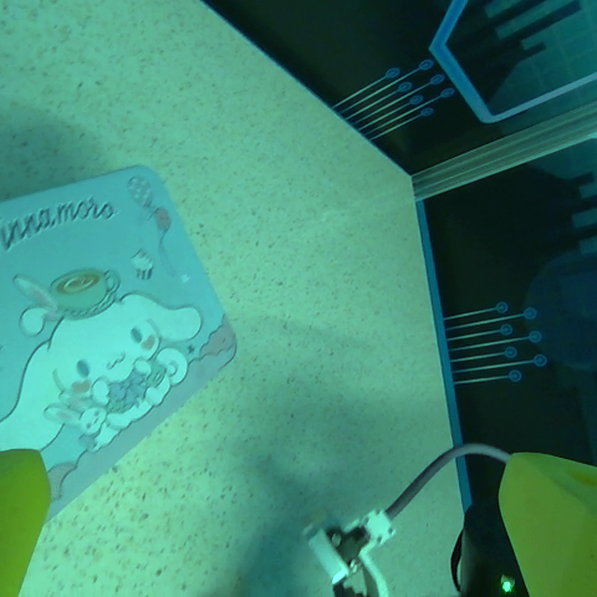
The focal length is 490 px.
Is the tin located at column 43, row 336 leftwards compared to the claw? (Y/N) Y
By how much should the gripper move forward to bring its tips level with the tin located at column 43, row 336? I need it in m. 0.112
